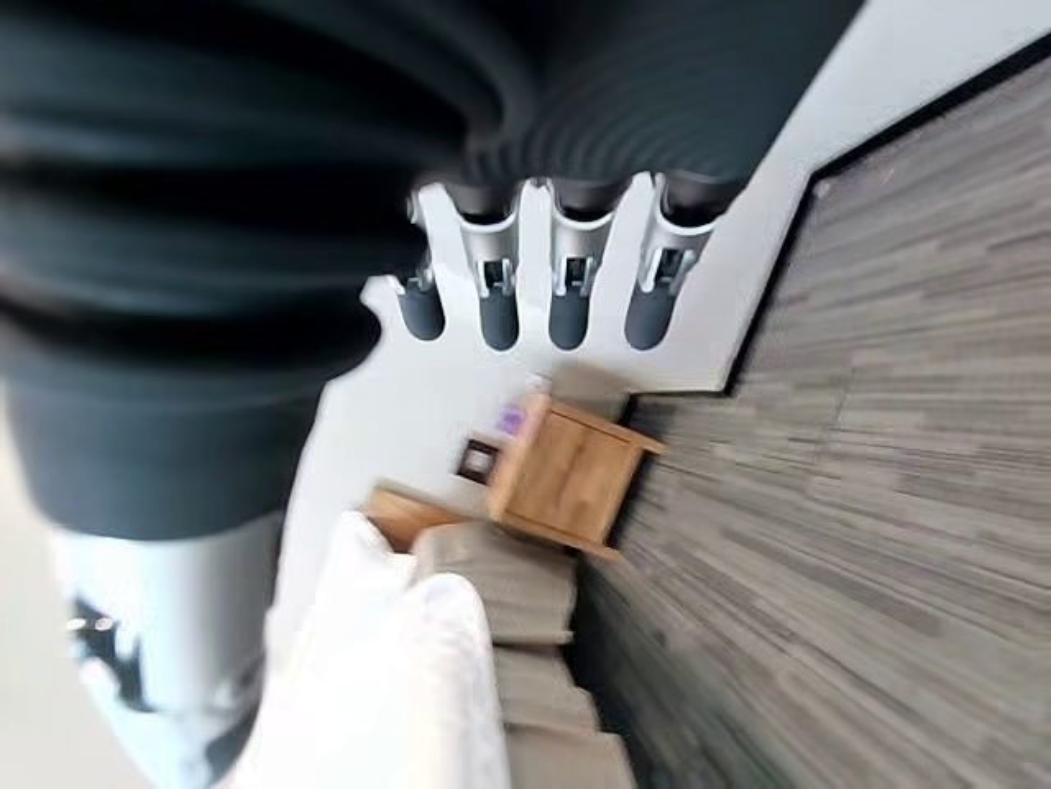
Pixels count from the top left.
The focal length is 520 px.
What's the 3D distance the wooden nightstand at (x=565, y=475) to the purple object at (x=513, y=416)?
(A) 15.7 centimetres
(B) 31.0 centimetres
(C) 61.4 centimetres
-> B
